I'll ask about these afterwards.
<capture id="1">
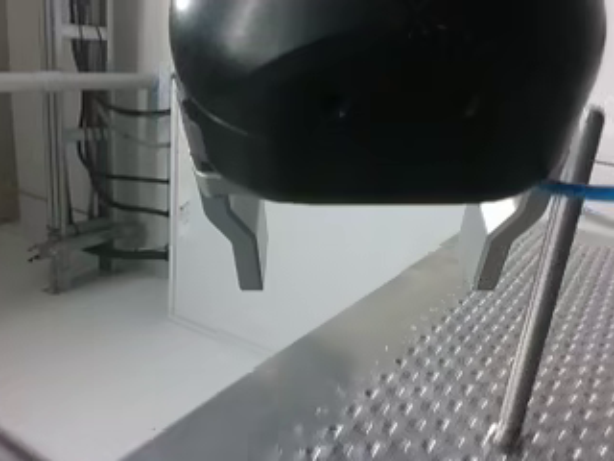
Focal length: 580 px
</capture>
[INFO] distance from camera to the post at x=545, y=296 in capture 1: 25.7 centimetres.
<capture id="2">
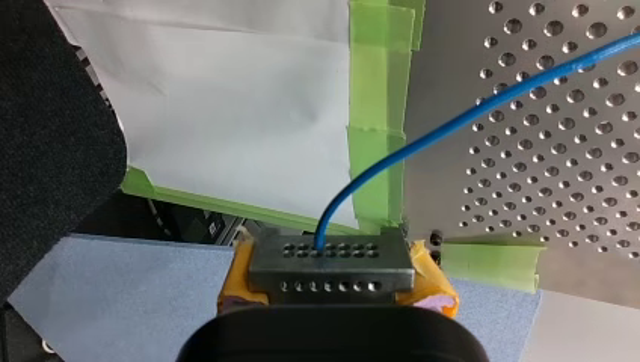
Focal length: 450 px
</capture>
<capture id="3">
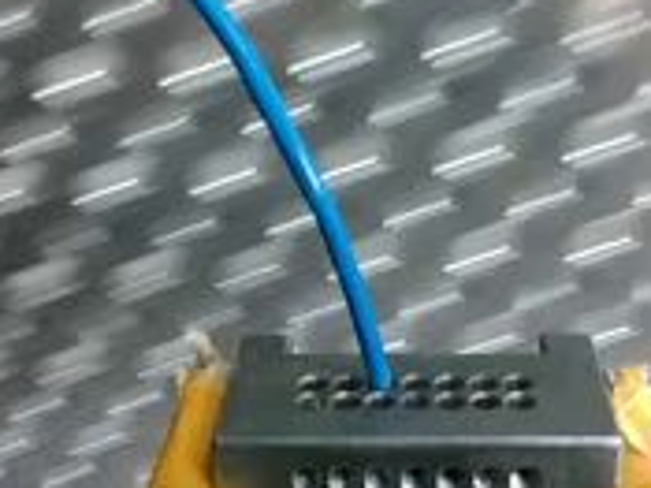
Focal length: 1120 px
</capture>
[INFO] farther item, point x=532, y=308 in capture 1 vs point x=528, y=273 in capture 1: Point x=528, y=273 in capture 1.
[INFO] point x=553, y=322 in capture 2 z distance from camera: 43.5 centimetres.
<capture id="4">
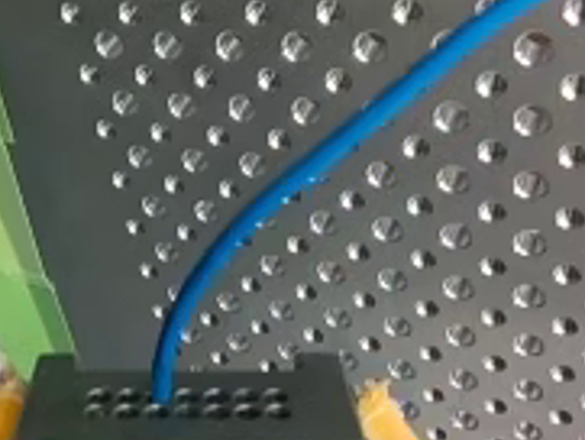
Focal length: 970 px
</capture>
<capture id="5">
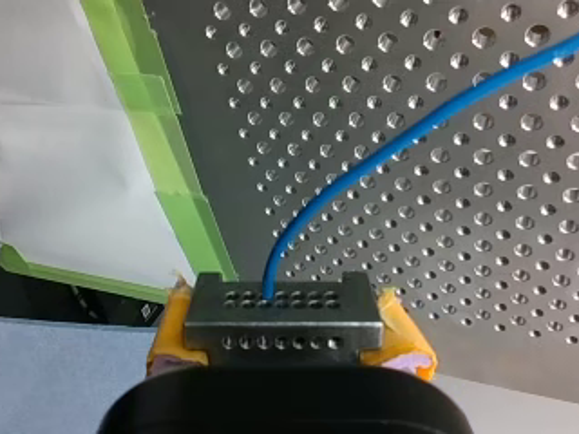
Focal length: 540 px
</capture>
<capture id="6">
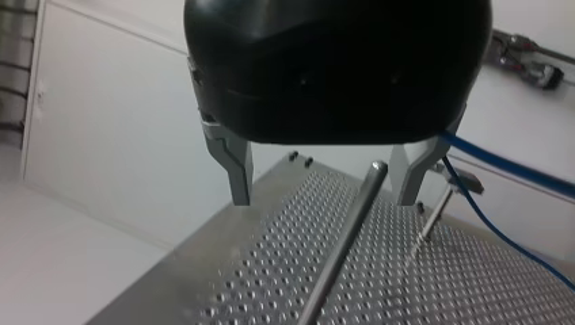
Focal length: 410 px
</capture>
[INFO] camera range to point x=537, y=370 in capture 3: 13.2 centimetres.
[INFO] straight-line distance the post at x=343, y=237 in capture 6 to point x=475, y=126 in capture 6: 120.9 centimetres.
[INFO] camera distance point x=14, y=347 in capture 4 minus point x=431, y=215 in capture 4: 11.9 centimetres.
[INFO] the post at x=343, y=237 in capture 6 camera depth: 27.6 centimetres.
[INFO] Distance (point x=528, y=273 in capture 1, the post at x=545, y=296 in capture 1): 28.0 centimetres.
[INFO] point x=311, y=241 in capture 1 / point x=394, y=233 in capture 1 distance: 22.5 centimetres.
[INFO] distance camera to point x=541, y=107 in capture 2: 27.2 centimetres.
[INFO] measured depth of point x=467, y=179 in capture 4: 28.1 centimetres.
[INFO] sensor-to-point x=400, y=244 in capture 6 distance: 54.9 centimetres.
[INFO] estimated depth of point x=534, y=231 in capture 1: 65.8 centimetres.
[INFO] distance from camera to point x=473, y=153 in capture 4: 27.3 centimetres.
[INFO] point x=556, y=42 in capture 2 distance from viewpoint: 24.2 centimetres.
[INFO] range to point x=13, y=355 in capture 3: 21.5 centimetres.
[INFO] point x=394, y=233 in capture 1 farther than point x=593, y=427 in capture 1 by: 102.4 centimetres.
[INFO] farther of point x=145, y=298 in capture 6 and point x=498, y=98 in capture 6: Point x=498, y=98 in capture 6.
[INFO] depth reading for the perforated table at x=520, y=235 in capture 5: 29.0 centimetres.
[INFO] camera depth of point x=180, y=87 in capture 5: 31.2 centimetres.
